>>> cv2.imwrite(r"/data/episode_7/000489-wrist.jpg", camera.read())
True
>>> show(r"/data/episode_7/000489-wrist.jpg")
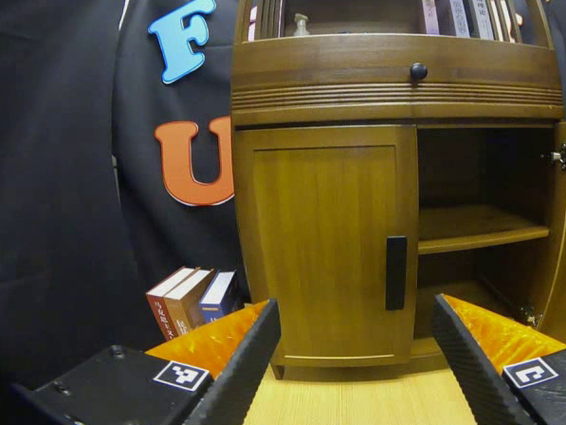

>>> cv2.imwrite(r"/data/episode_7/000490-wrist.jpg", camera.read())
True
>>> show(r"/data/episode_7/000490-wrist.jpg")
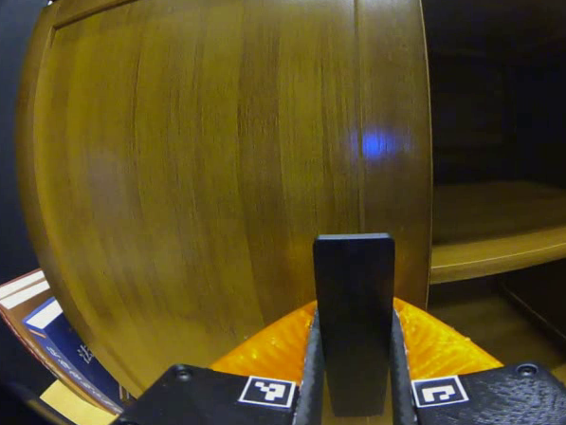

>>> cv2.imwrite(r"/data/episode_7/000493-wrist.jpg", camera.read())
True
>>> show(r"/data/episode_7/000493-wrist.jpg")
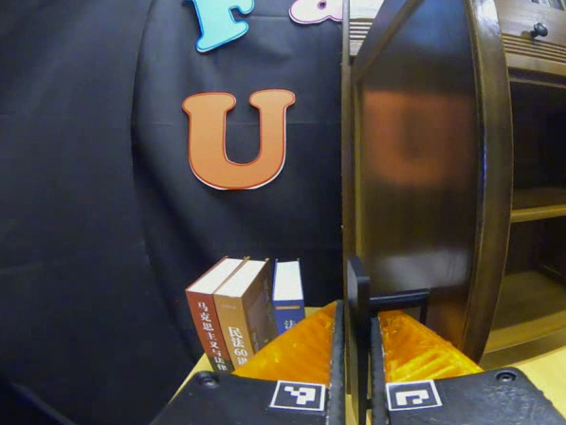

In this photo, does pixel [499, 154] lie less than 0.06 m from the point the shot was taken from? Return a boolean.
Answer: False
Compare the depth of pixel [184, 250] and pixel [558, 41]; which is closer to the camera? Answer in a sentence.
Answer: The nearer one is pixel [558, 41].
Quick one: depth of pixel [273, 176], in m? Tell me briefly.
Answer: Somewhere near 0.785 m.
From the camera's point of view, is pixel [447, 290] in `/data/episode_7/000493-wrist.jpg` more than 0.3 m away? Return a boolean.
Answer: False
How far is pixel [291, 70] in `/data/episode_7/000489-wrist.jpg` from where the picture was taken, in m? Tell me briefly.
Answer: Roughly 0.384 m from the viewpoint.
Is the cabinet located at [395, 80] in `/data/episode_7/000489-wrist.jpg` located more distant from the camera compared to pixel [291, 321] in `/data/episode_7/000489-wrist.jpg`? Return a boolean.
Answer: False
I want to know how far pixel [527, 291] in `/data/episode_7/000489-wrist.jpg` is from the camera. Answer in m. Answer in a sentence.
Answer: Pixel [527, 291] in `/data/episode_7/000489-wrist.jpg` sits about 0.452 m away.
